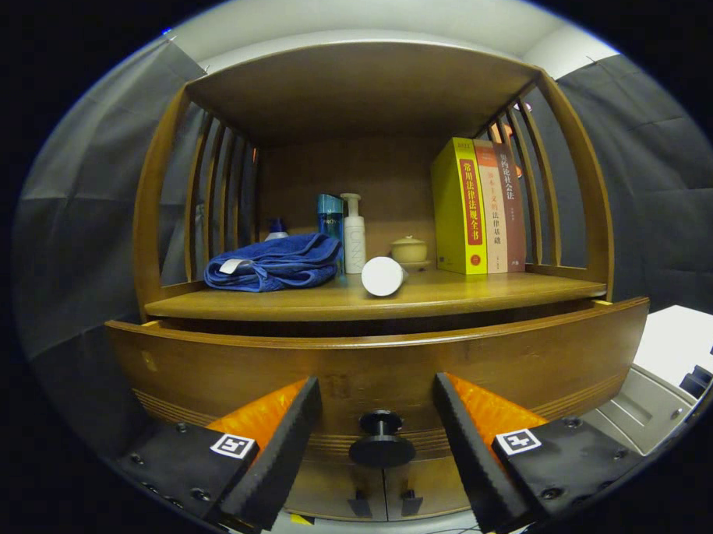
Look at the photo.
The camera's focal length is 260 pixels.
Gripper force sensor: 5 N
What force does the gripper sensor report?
5 N

The white cylinder at <383, 275>: more than 13 cm from the lens or not? Answer yes or no.
yes

Of the point at <465, 230> and the white pump bottle at <355, 235>, which one is farther from the camera?
the white pump bottle at <355, 235>

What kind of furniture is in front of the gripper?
A cabinet with a shelf and drawer

Distance of the folded blue towel at <273, 264> from the lens?
32 cm

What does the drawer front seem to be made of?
It seems to be made of wood.

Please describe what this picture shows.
A two-fingered gripper faces a brown cabinet with a slightly open drawer, and the shelf above it holds a blue cloth, bottles, a white cylinder, a small lidded pot and thick books.

How far does the camera sit from the small lidded pot at <410, 249>?
48 cm

